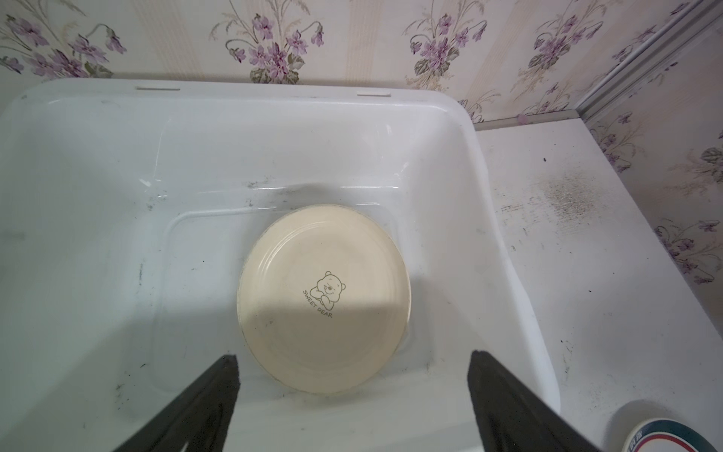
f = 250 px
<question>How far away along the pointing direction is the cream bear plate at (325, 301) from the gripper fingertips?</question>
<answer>5.6 in</answer>
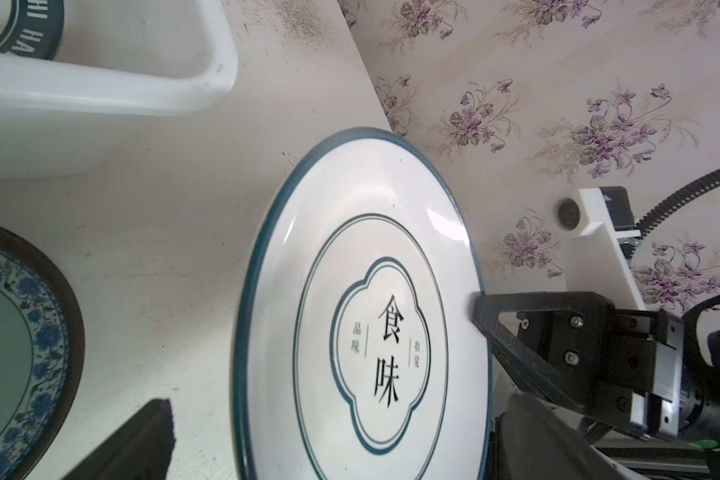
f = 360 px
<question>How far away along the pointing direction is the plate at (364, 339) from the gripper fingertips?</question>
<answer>2.4 in</answer>
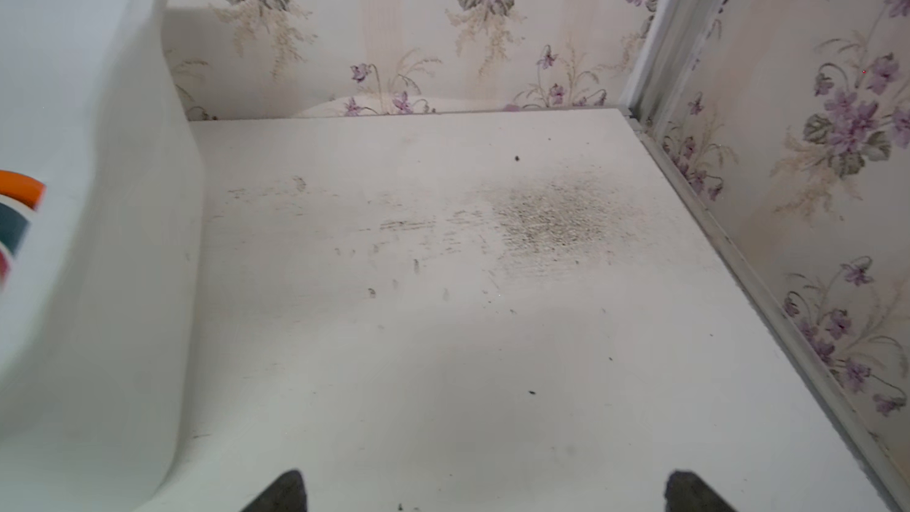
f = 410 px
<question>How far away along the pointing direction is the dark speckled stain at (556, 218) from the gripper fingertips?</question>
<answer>11.3 in</answer>
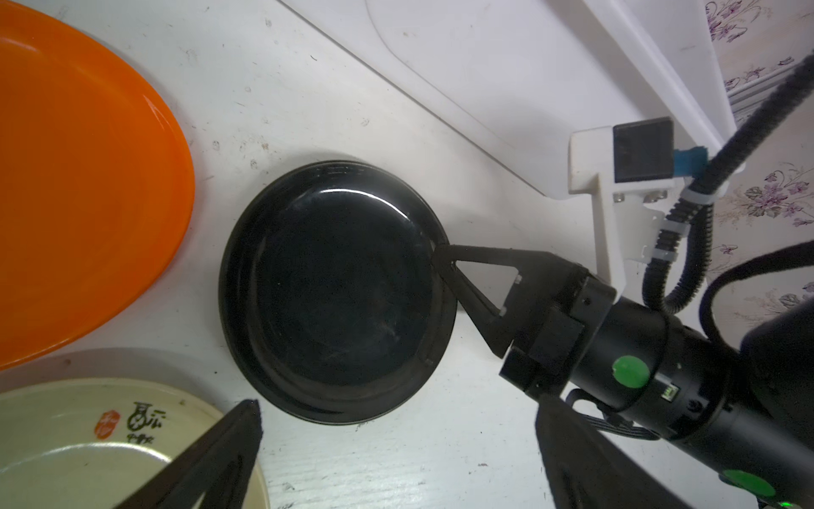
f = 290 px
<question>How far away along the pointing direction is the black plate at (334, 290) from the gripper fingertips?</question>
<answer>3.6 in</answer>
